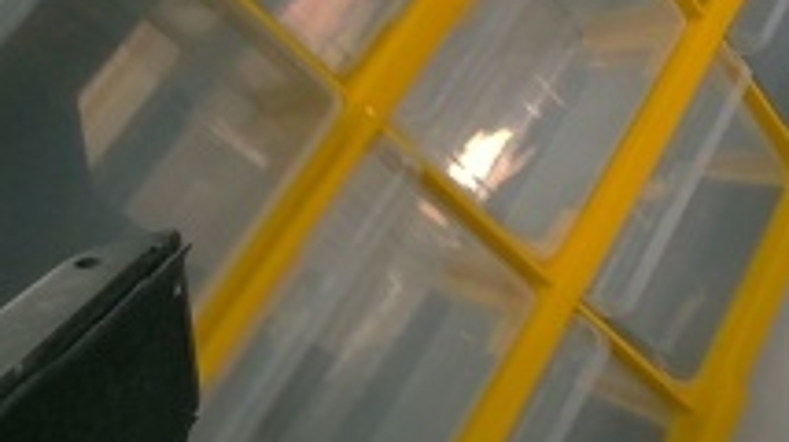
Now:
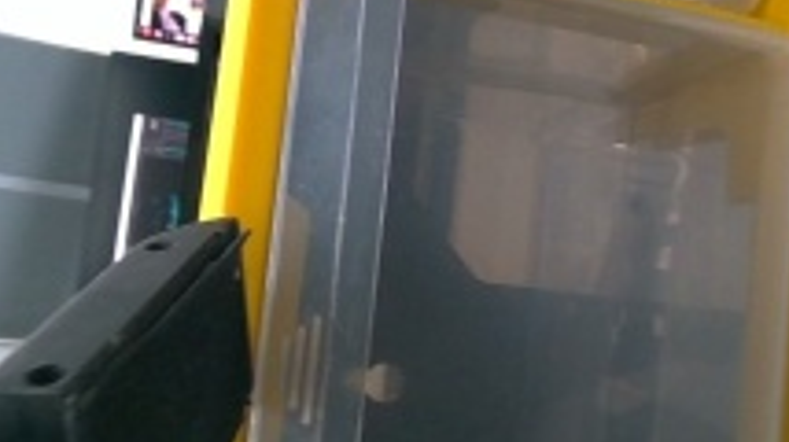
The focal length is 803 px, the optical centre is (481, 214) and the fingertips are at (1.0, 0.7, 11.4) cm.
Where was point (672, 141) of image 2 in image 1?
[253, 144]
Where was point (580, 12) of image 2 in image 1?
[250, 30]
